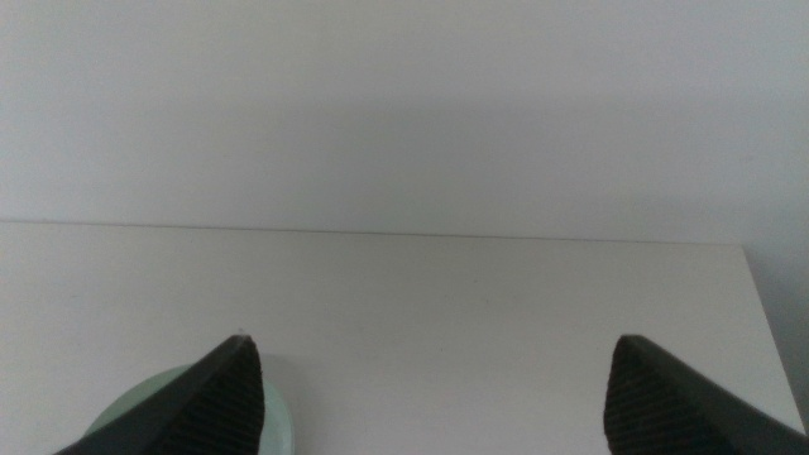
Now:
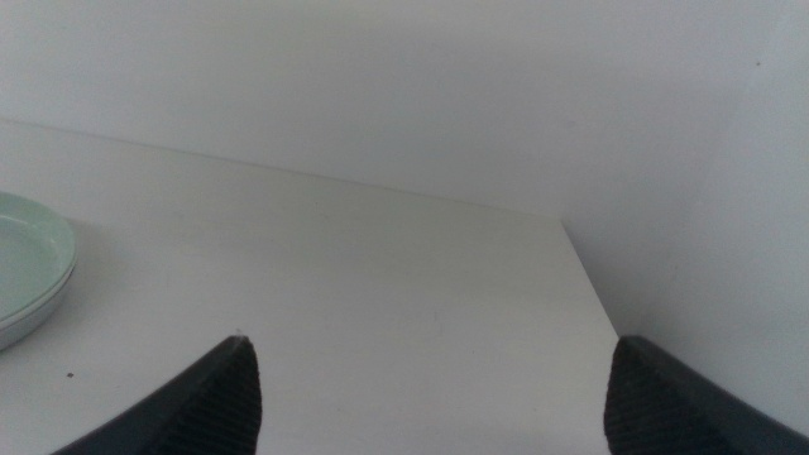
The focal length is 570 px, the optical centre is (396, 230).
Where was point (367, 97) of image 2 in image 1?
[515, 170]
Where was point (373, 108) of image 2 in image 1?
[523, 178]
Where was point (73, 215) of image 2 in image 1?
[286, 354]
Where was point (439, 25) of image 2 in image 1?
[584, 93]
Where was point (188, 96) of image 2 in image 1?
[348, 195]
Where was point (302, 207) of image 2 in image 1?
[470, 295]
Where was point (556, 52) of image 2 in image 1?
[730, 92]
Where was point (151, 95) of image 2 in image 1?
[316, 199]
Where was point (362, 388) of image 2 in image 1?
out of view
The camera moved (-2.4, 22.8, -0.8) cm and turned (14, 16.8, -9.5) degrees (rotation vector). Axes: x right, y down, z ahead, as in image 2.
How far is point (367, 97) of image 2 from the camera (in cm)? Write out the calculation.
Match in image 1: (515, 170)
Lens distortion: small
With the camera's turn undone = (515, 170) rotated by (-14, -16.8, 9.5) degrees = (343, 317)
Parallax in y = 317 - 97 = 220 px
Pixels from centre = 317 - 230 = 87 px
Depth = (focal length · move down - pixels from centre · move ahead) / parallax = (570 · 22.8 - 87 · (-0.8)) / 220 = (12996 - (-69.6)) / 220 = 13065.6 / 220 = 59.4 cm
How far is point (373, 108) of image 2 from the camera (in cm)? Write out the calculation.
Match in image 1: (523, 178)
Lens distortion: small
With the camera's turn undone = (523, 178) rotated by (-14, -16.8, 9.5) degrees = (349, 326)
Parallax in y = 326 - 108 = 218 px
Pixels from centre = 326 - 230 = 96 px
Depth = (focal length · move down - pixels from centre · move ahead) / parallax = (570 · 22.8 - 96 · (-0.8)) / 218 = (12996 - (-76.8)) / 218 = 13072.8 / 218 = 60.0 cm
